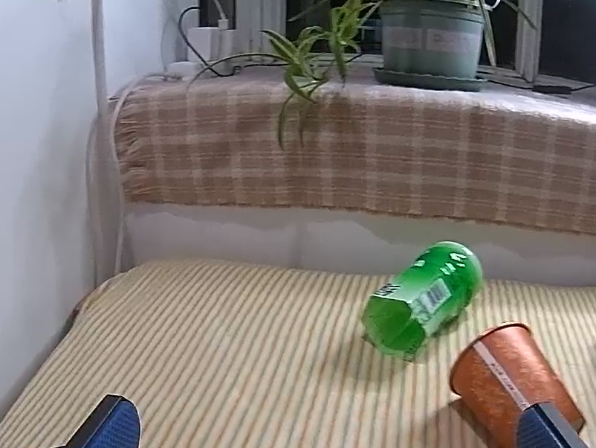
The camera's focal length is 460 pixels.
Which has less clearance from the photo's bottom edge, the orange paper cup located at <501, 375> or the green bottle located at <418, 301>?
the orange paper cup

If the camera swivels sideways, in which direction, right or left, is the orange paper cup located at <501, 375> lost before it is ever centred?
left

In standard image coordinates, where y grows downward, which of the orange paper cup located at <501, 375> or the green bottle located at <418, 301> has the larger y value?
the orange paper cup

